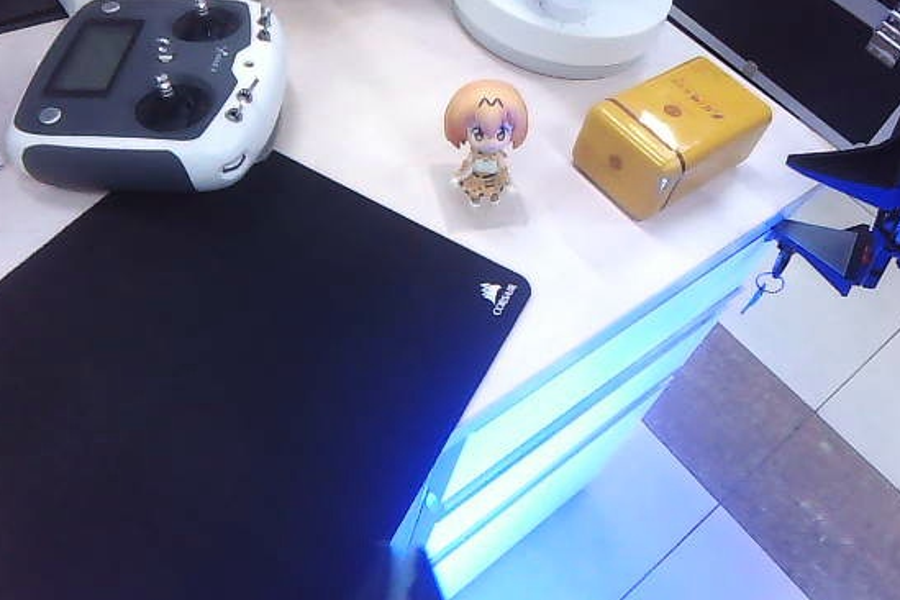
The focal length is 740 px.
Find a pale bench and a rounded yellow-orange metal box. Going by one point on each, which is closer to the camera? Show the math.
Pale bench: pixel (379, 95), depth ≈ 60.2 cm
Rounded yellow-orange metal box: pixel (671, 133), depth ≈ 54.2 cm
Compare the depths: 54.2 < 60.2
Closer to the camera: rounded yellow-orange metal box
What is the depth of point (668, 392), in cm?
136.3
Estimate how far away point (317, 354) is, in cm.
44.0
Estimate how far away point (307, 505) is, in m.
0.385
